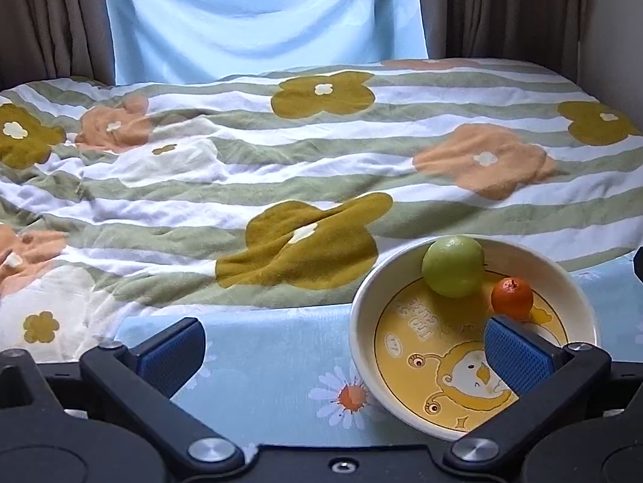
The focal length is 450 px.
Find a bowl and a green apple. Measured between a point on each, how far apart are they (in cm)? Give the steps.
Bowl: at (415, 341), depth ≈ 35.3 cm
Green apple: at (452, 268), depth ≈ 36.3 cm
Gap in the image plane ≈ 6.7 cm
Depth gap = 36.3 - 35.3 = 1.0 cm
Distance = sqrt(gap in the image plane^2 + depth gap^2) = sqrt(6.7^2 + 1.0^2) = 6.8 cm
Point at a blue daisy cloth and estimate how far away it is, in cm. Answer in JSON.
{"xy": [279, 376], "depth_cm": 34.2}
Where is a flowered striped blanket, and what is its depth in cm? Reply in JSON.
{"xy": [49, 211], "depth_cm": 85.3}
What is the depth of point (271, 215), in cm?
80.1
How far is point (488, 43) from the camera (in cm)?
141.7
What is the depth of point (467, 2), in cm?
133.1
